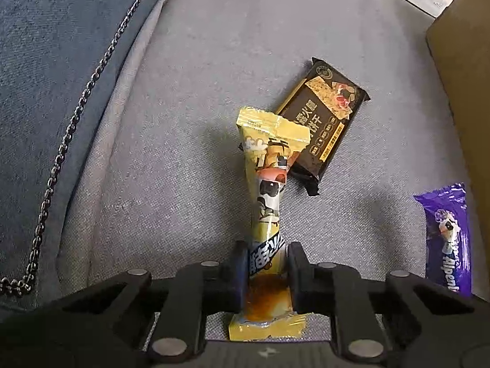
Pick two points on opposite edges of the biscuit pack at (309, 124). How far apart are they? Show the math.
True span ≈ 4.6 cm
Edges: (279, 108), (341, 141)
Span in pixels = √((341 - 279)² + (141 - 108)²) = 70 px
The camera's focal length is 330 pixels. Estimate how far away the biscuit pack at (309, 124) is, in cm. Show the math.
Distance from the camera = focal length × true span / span in pixels = 330 × 4.6 / 70 = 21.7 cm
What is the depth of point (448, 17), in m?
0.312
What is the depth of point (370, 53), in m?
0.298
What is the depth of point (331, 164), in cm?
22.2
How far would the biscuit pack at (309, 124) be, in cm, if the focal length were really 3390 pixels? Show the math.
Distance from the camera = focal length × true span / span in pixels = 3390 × 4.6 / 70 = 222.8 cm
